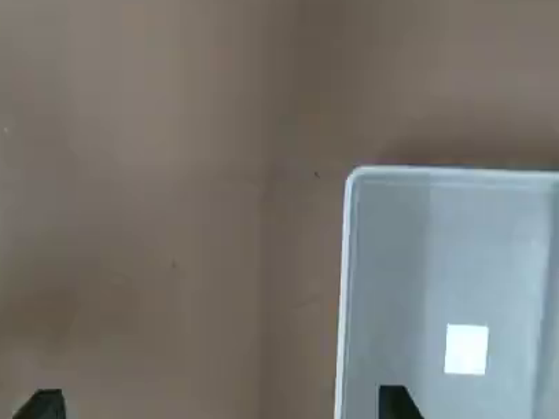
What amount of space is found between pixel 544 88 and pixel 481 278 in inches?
6.63

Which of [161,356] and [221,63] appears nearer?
[221,63]

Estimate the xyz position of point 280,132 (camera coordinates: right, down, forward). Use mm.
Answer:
(1, -68, 468)

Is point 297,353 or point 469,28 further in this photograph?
point 297,353

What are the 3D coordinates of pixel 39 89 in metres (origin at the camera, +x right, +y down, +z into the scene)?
(-0.222, -0.110, 0.478)

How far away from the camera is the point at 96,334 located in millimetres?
502

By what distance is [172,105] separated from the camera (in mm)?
472

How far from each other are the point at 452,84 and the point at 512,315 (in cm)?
20.8

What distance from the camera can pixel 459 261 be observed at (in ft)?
1.55

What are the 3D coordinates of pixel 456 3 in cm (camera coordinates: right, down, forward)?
(14.7, -17.2, 44.7)

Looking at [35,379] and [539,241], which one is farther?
[35,379]

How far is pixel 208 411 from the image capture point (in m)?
0.50

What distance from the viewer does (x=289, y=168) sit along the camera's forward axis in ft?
1.55

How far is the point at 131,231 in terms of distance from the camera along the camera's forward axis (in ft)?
1.60

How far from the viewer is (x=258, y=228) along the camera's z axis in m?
0.48

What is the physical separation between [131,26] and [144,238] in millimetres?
191

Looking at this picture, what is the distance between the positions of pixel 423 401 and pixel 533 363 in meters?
0.10

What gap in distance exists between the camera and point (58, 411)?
134 mm

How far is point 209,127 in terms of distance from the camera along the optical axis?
0.47 metres

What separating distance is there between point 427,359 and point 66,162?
37.5cm

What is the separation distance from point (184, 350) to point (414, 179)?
0.859 ft
